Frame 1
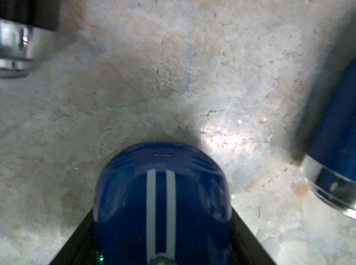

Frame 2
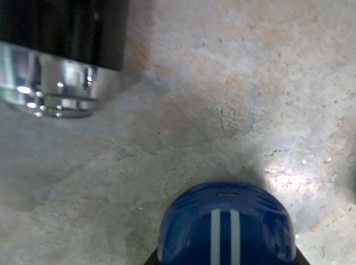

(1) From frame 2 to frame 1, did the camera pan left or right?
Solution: Right.
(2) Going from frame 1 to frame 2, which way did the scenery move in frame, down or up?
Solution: Down.
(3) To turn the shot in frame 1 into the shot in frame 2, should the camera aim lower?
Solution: No.
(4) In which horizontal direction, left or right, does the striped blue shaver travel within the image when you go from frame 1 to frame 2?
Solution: Right.
